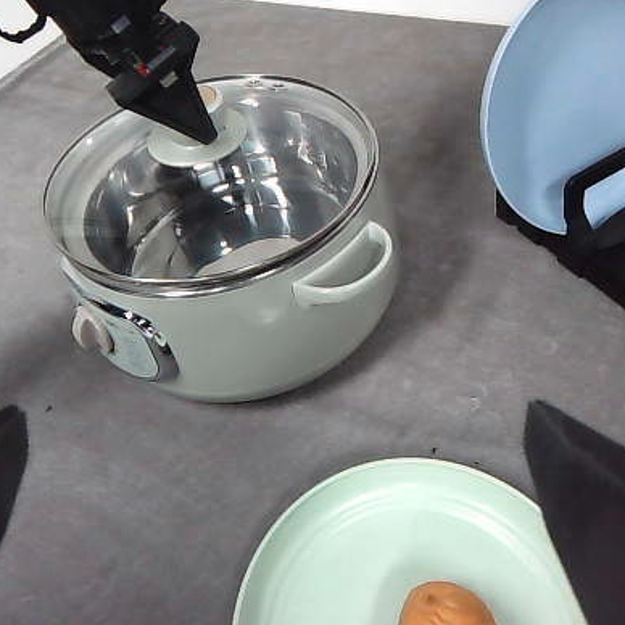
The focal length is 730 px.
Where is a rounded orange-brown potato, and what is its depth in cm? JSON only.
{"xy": [443, 609], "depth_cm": 36.8}
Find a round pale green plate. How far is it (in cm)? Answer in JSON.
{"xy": [397, 524], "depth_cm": 44.5}
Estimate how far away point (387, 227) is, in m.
0.505
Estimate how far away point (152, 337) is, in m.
0.466
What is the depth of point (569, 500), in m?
0.108
